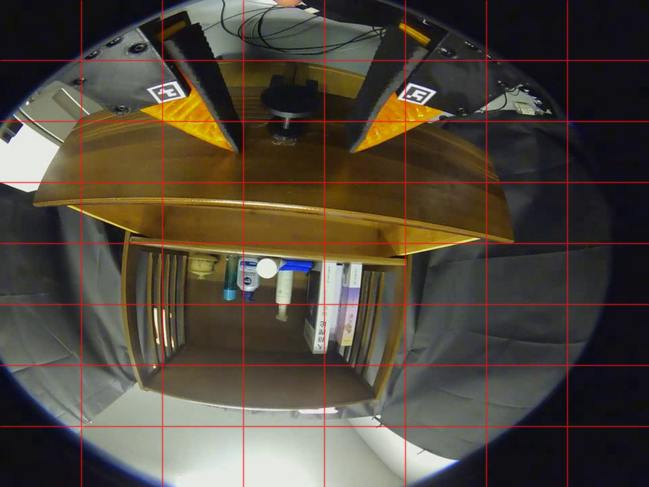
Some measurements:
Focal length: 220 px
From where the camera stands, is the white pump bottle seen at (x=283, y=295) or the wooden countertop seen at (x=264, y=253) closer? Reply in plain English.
The wooden countertop is nearer the lens.
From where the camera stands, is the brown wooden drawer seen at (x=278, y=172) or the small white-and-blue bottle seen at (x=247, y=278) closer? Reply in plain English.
The brown wooden drawer is in front.
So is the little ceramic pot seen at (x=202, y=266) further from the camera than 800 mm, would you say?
no
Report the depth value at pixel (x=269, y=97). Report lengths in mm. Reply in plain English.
Estimated at 100 mm.
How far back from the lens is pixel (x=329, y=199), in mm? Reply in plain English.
137 mm or so.
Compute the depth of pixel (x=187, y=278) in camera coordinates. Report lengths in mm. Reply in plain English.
It's 614 mm away.
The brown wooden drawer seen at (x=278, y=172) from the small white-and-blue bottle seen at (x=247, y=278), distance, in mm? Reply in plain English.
I get 492 mm.
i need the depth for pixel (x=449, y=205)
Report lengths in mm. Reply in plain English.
162 mm, roughly.
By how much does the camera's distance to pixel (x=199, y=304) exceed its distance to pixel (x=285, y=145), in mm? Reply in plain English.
481 mm behind.
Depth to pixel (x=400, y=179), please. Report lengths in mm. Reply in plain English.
Pixel (x=400, y=179) sits about 153 mm away.
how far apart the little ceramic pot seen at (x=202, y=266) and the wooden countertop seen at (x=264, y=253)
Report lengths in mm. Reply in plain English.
approx 310 mm
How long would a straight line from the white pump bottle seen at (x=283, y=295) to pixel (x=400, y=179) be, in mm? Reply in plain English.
The distance is about 512 mm.
